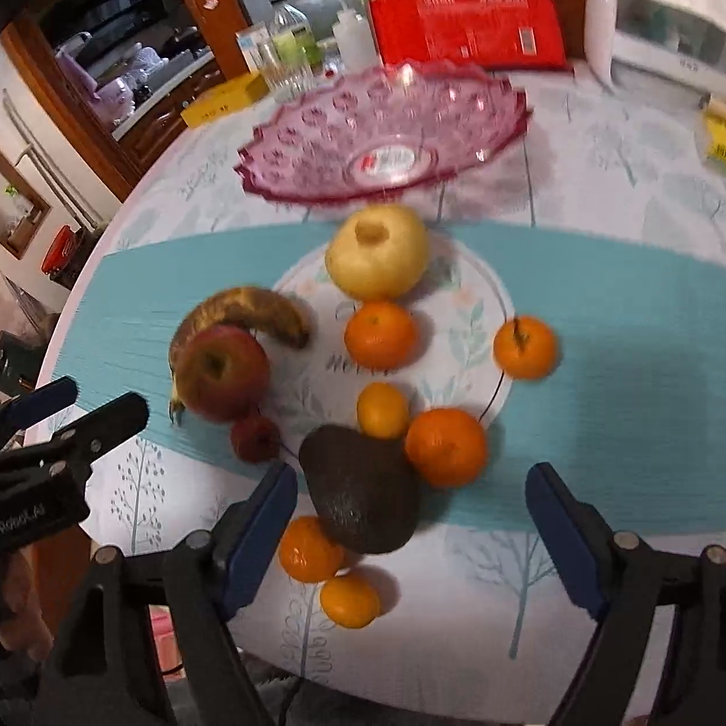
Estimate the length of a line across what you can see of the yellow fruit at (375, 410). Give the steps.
Physical size ≈ 3.0 cm
Endpoints: (356, 410), (409, 410)
Size in pixels = 409 − 356 = 53 px
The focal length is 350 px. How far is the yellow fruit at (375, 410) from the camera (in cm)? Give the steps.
Depth = focal length × physical size / size in pixels = 350 × 3.0 / 53 = 19.8 cm
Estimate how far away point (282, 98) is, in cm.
43.4
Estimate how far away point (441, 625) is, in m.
0.171
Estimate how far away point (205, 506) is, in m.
0.219
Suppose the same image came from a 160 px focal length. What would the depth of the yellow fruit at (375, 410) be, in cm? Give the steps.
Depth = focal length × physical size / size in pixels = 160 × 3.0 / 53 = 9.1 cm
